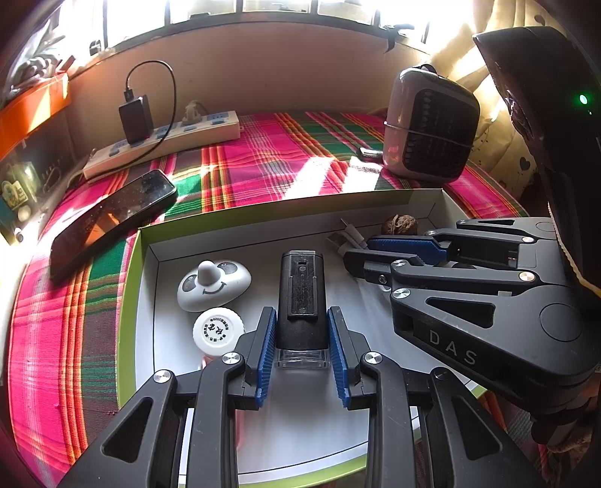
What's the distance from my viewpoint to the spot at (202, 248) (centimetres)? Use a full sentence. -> In camera coordinates, the spot at (202, 248) has a depth of 14.8 cm.
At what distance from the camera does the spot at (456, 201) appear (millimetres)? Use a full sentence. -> Along the camera's viewing axis, the spot at (456, 201) is 226 mm out.
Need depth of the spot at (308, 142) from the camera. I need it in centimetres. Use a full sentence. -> From the viewpoint of this photo, the spot at (308, 142) is 28.7 cm away.
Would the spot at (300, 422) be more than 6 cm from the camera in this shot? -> yes
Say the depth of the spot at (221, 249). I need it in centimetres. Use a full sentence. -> The z-distance from the camera to the spot at (221, 249) is 15.3 cm.
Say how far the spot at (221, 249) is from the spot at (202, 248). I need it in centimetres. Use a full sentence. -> In the real scene, the spot at (221, 249) and the spot at (202, 248) are separated by 1.3 cm, point to point.
